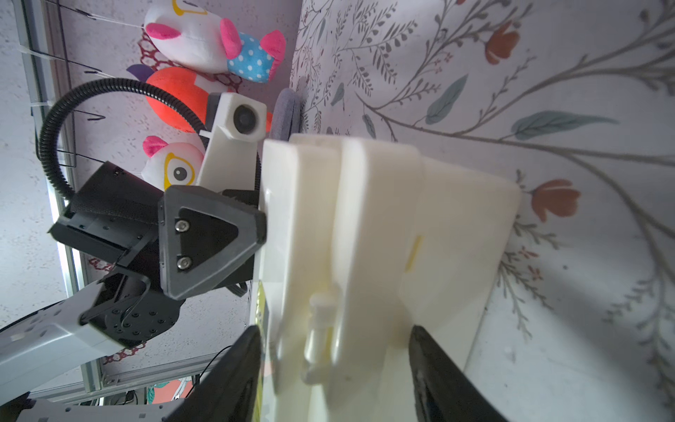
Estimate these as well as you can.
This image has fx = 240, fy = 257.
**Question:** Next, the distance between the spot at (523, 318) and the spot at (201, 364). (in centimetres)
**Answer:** 91.0

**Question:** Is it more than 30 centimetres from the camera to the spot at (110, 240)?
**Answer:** No

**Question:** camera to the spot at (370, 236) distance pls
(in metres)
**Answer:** 0.075

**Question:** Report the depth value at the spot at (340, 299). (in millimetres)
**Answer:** 79

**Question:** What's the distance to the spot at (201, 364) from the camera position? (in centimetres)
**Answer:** 73.9

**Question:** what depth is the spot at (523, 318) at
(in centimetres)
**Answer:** 10.1

